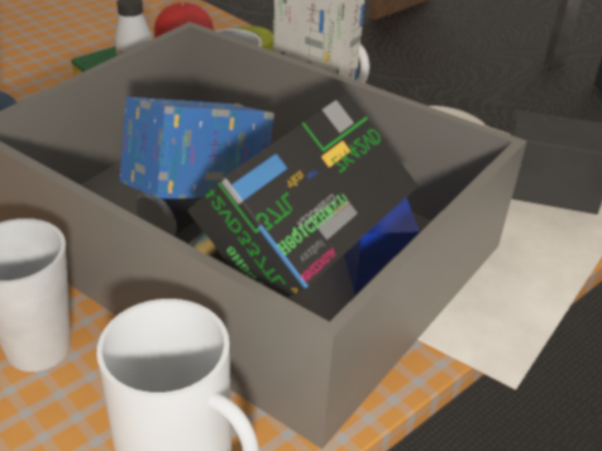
### Is the box at (319, 6) more distant from the camera than 100 centimetres?
No

### Pixel (36, 130) or pixel (227, 384): which one is farther away from the camera?
Pixel (36, 130)

### How much extra distance from the camera does pixel (119, 9) have compared with the cup at (25, 302)?
31.7 centimetres

### Depth check: is pixel (392, 219) in front of pixel (305, 70) from the camera's point of view?
Yes

